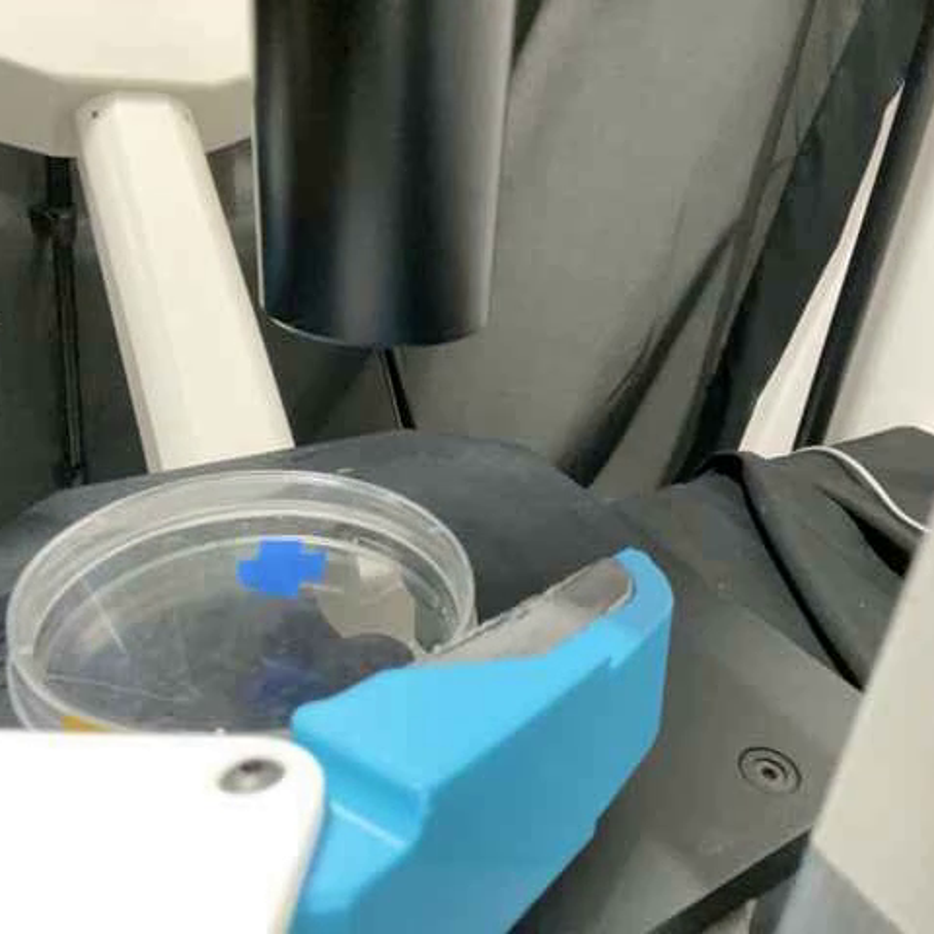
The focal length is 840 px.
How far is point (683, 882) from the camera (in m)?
0.152
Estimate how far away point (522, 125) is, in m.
0.712
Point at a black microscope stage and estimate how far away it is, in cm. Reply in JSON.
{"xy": [720, 670], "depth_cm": 20.3}
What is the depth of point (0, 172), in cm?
64.6
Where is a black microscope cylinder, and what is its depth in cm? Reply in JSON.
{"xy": [378, 176], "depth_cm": 14.3}
